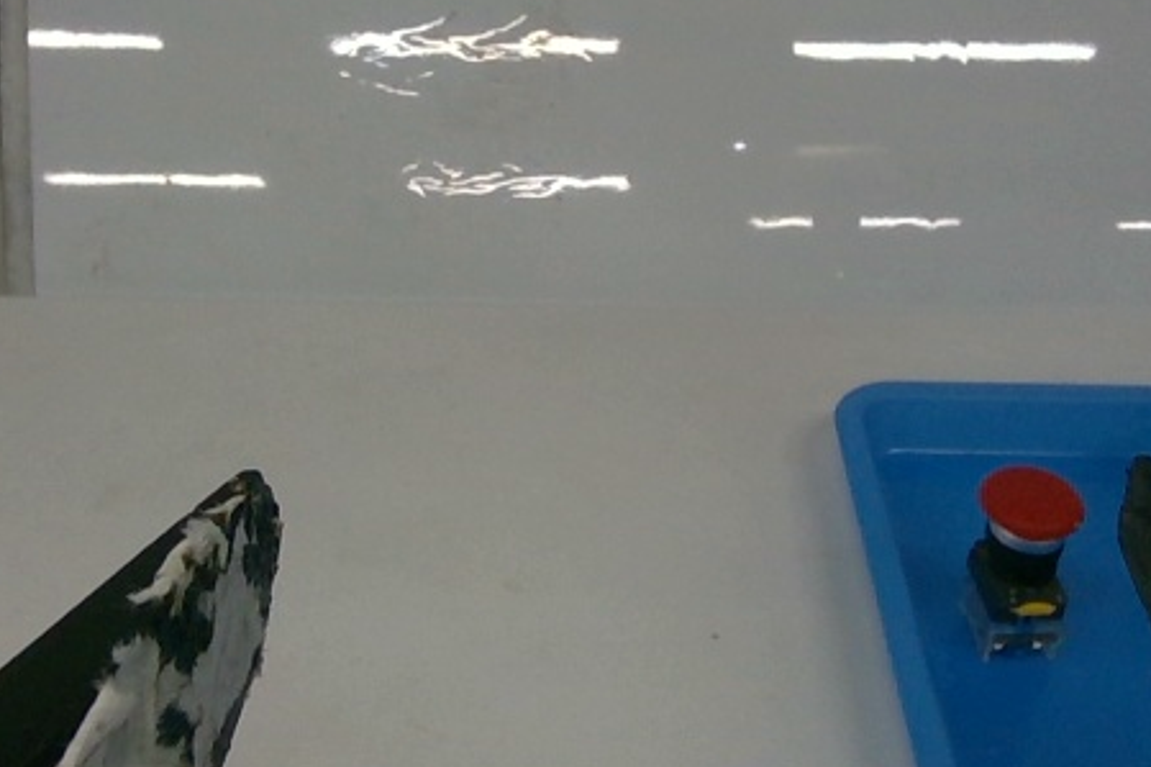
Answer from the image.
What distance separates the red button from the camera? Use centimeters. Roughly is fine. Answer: 40
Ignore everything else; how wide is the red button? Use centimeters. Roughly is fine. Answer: 4
